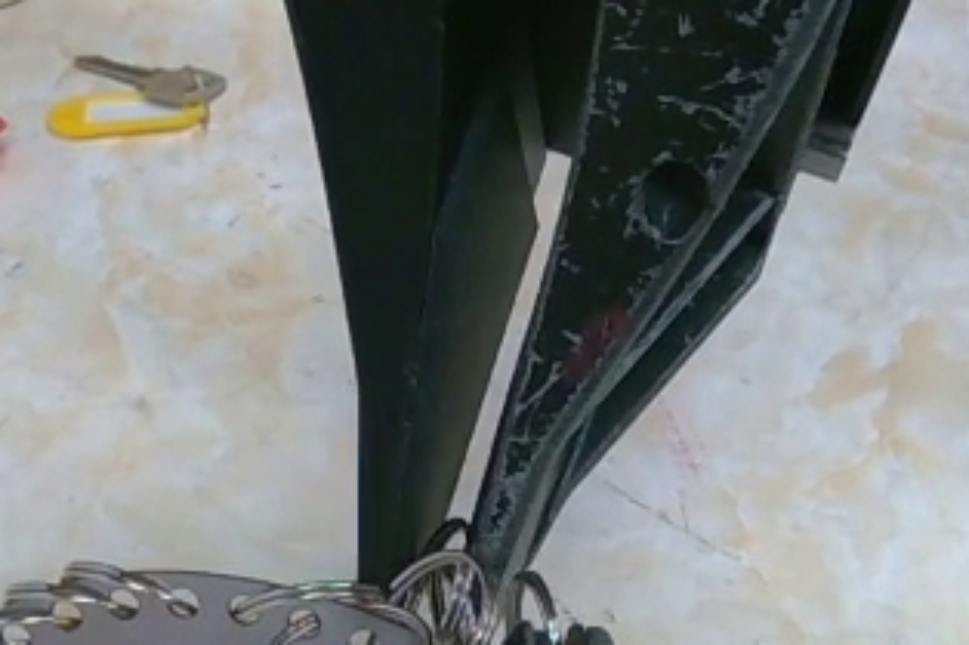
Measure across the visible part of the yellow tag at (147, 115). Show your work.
Actual size: about 4.8 cm
Edges: (50, 115), (205, 115)
Size in the image = 205 - 50 = 155 px
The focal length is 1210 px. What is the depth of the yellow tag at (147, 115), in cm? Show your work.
Distance = focal length * actual size / size in the image = 1210 * 4.8 / 155 = 37.5 cm
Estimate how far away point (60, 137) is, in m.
0.372
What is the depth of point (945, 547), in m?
0.286
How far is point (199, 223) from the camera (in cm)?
34.8
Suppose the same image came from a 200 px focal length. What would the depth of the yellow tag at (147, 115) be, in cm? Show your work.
Distance = focal length * actual size / size in the image = 200 * 4.8 / 155 = 6.2 cm
